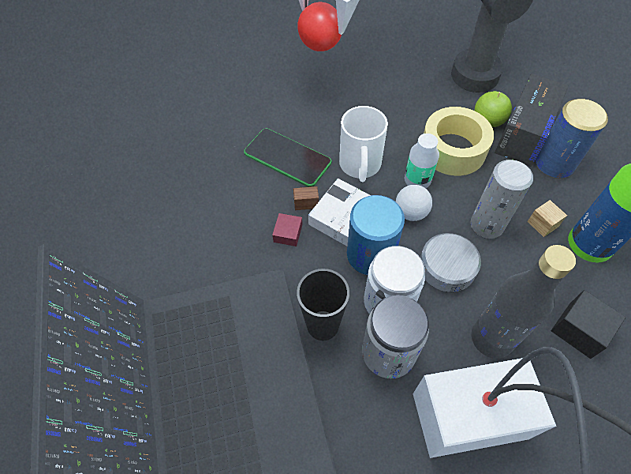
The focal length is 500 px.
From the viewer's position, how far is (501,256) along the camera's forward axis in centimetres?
76.7

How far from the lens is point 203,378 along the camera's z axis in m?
0.661

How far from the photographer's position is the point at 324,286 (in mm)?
662

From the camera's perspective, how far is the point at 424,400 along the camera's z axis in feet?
1.973

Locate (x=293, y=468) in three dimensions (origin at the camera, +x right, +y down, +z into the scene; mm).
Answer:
(-27, 280, 605)

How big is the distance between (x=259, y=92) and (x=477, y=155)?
16.63 inches

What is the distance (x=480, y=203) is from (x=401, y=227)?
15.3 centimetres

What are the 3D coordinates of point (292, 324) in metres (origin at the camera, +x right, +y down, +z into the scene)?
(-0.033, 0.122, 0.701)

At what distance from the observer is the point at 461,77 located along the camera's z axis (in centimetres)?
93.7

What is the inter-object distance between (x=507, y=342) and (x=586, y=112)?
38.2 centimetres

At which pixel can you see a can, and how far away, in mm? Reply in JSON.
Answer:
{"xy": [571, 137], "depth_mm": 762}

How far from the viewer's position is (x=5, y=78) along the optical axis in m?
0.984

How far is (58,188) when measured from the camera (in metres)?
0.843

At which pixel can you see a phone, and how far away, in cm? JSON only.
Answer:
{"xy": [288, 157], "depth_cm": 86.2}

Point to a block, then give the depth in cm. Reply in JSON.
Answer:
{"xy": [287, 229], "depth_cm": 77.0}

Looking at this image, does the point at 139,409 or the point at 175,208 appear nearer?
the point at 139,409

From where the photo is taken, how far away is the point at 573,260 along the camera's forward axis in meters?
0.501

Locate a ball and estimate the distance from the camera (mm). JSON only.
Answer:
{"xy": [414, 202], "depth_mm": 758}

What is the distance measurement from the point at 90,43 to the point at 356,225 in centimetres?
74.5

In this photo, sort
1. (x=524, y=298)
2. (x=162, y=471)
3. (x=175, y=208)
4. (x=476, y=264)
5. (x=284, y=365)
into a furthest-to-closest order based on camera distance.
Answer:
(x=175, y=208) → (x=476, y=264) → (x=284, y=365) → (x=162, y=471) → (x=524, y=298)
